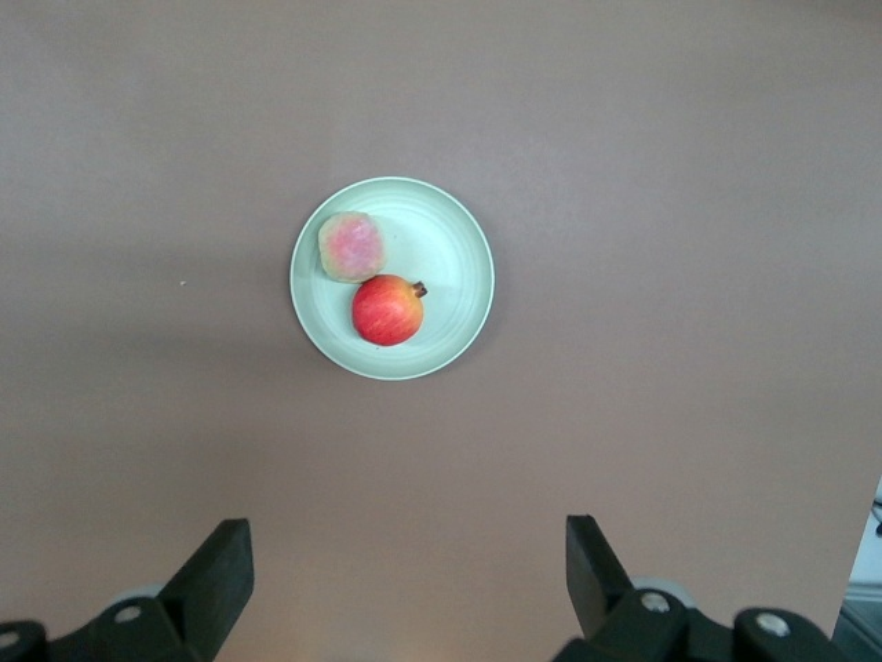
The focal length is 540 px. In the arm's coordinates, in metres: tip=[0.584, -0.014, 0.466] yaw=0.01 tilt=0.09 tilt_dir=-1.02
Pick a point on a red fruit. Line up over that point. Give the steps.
Red fruit: pixel (387, 306)
Spot straight below the gripper: (413, 315)
Gap right in the image ≈ -0.026 m
Gap up in the image ≈ 0.011 m
Image right, in the arm's axes = (cos(yaw), sin(yaw)) = (cos(0.01), sin(0.01)) = (1.000, 0.010)
Image up, in the arm's axes = (-sin(yaw), cos(yaw)) = (-0.010, 1.000)
Move = gap right × image right + gap up × image up = -0.026 × (1.000, 0.010) + 0.011 × (-0.010, 1.000) = (-0.026, 0.011) m
Goal = tip + move = (0.584, -0.014) + (-0.026, 0.011) = (0.558, -0.003) m
Length of the move = √((-0.026)² + 0.011²) = 0.028 m
Lined up to begin with (within 0.02 m)? 0.028 ≥ 0.02, so no
